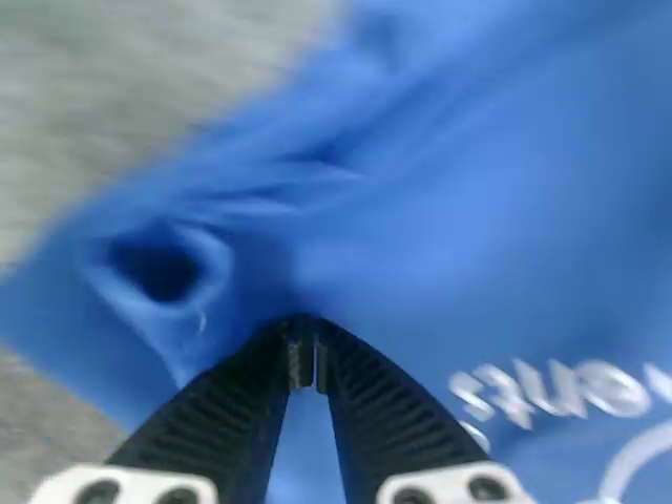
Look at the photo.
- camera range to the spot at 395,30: 10.2 centimeters
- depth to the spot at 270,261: 12.6 centimeters
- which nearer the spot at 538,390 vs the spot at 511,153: The spot at 511,153
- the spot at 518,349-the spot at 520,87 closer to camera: The spot at 520,87
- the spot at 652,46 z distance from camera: 10.5 centimeters
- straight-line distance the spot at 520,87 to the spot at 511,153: 1.5 centimeters
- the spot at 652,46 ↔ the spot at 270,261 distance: 10.3 centimeters
